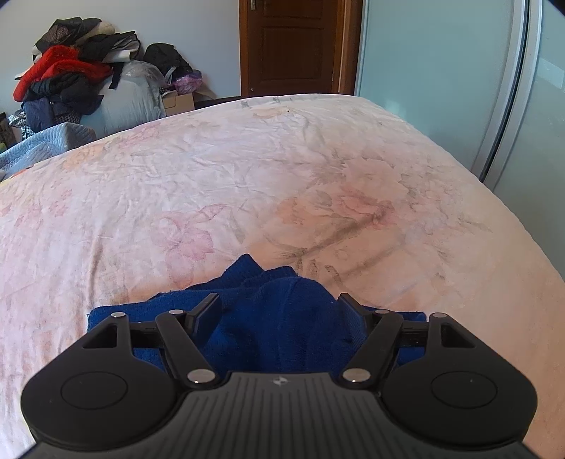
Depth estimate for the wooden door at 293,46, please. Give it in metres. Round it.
About 1.77 m
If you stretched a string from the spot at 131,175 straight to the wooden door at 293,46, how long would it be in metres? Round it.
About 2.08 m
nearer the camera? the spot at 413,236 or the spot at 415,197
The spot at 413,236
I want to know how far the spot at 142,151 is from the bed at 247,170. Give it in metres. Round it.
About 0.19 m
